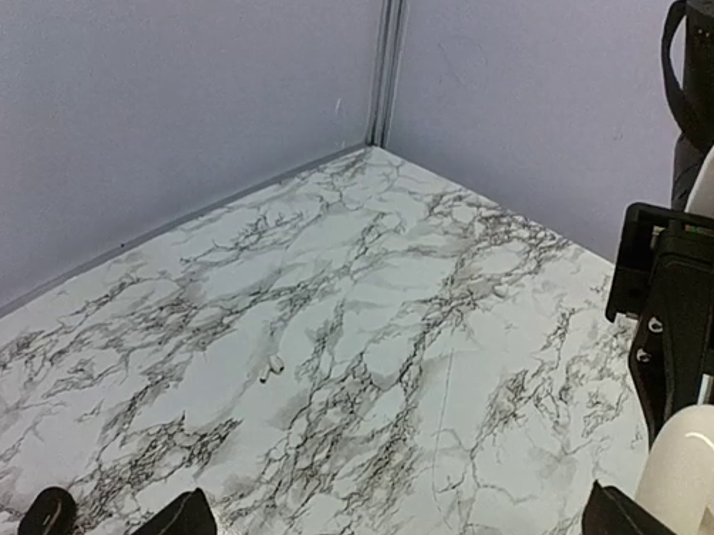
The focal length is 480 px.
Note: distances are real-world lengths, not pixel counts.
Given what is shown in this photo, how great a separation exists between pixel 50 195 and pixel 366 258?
0.427 metres

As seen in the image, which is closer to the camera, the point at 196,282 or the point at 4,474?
the point at 4,474

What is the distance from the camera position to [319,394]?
461 millimetres

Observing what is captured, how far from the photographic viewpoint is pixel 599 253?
740mm

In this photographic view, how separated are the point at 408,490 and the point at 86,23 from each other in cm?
60.4

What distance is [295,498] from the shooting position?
14.71 inches

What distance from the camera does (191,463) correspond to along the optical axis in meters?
0.390

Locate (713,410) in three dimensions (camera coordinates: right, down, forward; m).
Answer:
(0.102, 0.042, 0.108)

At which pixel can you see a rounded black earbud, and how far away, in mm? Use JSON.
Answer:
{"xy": [47, 520], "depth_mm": 303}

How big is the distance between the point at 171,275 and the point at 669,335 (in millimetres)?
561

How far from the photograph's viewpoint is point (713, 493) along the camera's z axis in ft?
0.333

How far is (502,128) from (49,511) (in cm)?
82.0

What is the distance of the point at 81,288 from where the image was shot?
0.549 m

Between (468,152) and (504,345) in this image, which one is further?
(468,152)

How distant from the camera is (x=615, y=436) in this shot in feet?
1.409

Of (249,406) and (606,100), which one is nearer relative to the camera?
(249,406)

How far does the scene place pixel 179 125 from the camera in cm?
62.9

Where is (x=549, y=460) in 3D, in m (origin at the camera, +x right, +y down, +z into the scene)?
(0.182, 0.185, 0.409)
